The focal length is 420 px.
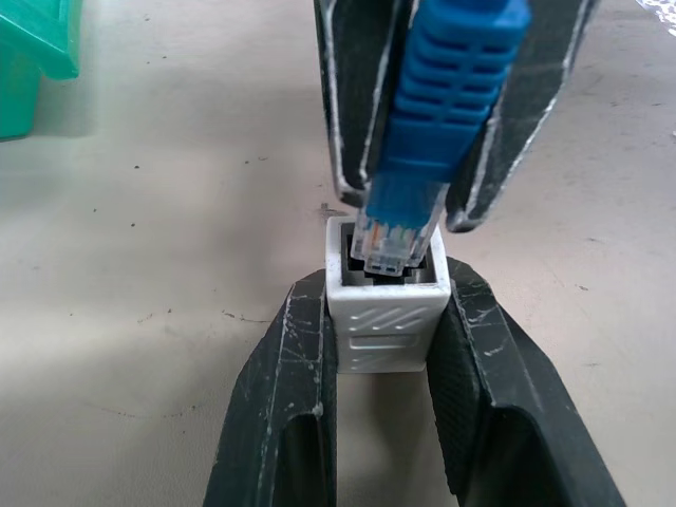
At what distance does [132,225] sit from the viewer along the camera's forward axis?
0.373 feet

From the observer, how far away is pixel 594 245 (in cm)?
11.0

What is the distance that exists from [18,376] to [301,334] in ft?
0.231

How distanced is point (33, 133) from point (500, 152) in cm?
14.7

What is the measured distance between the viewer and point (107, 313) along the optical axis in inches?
3.93

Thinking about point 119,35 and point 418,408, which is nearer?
point 418,408

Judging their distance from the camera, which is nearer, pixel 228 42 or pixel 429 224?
pixel 429 224

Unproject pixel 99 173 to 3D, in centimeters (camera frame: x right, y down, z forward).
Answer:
(-7.2, -2.4, 12.4)

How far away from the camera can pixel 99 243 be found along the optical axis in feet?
0.361

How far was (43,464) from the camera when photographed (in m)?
0.082

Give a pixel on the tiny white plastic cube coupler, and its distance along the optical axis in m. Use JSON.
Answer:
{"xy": [387, 323], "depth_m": 0.077}

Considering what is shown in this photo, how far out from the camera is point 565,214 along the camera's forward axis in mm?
117

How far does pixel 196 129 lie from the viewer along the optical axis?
0.441ft

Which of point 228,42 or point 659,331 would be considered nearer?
point 659,331

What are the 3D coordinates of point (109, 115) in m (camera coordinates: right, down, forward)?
(-0.077, -0.046, 0.139)

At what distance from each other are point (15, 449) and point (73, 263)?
0.044 meters

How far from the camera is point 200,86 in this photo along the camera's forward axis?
0.483ft

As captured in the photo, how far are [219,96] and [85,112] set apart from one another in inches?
1.78
